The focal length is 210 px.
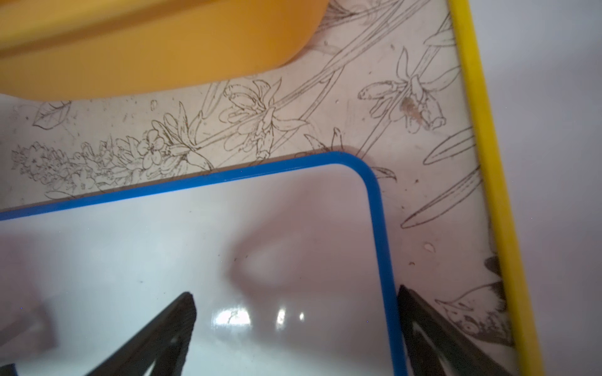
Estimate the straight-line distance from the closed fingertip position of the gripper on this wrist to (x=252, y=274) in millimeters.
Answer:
32

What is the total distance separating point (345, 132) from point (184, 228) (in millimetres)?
107

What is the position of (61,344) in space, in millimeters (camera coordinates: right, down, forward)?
(-161, 103, 145)

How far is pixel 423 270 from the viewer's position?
96mm

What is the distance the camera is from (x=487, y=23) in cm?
9.5

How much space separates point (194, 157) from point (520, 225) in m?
0.163

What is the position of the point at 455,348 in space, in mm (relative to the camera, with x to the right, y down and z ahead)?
(48, 46, 64)

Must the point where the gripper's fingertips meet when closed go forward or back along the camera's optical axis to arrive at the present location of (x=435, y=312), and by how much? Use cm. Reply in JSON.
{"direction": "back", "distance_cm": 1.7}

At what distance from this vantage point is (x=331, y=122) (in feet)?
0.360

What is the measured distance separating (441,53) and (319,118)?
0.062 meters

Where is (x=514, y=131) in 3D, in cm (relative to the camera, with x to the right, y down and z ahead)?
(9.4, -2.1, 9.0)

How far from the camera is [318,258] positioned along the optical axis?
0.108 meters

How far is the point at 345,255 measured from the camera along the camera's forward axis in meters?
0.105

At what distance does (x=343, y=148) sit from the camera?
10.7 cm

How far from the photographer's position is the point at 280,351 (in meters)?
0.110

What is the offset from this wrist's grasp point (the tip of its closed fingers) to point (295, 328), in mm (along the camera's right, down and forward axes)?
(-1, 19, 14)

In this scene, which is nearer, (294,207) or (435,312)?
(435,312)

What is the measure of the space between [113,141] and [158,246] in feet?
0.245

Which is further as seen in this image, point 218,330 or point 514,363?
point 218,330

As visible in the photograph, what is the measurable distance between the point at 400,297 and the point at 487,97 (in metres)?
0.090

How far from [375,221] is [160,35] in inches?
4.38

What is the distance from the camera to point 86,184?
14.7 cm

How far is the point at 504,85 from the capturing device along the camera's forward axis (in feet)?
0.302

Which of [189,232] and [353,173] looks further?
[189,232]

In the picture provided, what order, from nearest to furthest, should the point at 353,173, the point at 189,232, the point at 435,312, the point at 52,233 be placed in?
1. the point at 435,312
2. the point at 353,173
3. the point at 189,232
4. the point at 52,233

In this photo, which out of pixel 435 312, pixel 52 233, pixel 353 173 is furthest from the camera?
pixel 52 233

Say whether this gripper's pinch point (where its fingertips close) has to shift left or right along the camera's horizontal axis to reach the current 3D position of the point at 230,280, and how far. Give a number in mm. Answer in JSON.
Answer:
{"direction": "left", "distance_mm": 37}
